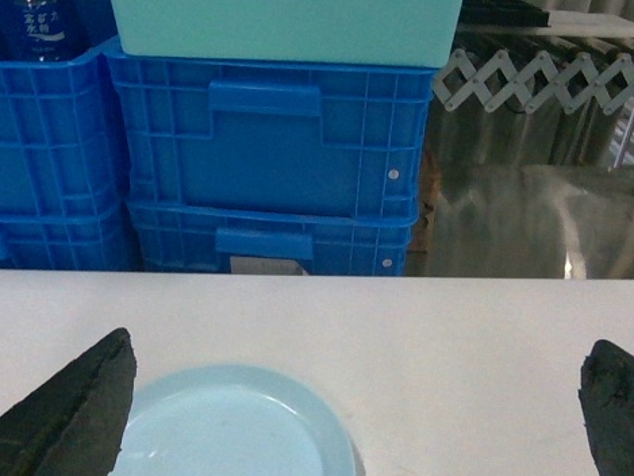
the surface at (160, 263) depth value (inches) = 24.1
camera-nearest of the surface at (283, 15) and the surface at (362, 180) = surface at (283, 15)
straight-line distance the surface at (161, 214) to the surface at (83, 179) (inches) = 3.4
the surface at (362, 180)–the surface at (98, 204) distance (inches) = 10.5
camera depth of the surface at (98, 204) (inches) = 21.3
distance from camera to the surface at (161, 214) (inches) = 22.7
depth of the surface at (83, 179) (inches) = 20.7
